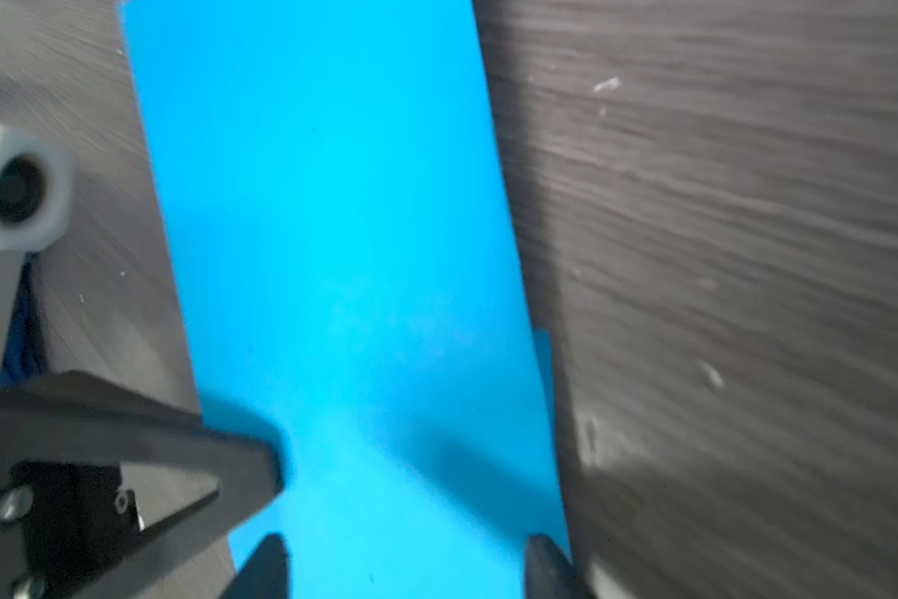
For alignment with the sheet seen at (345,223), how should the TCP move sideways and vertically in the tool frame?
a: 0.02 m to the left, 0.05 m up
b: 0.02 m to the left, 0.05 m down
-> a
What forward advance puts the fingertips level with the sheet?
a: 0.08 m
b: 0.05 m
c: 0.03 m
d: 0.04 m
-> b
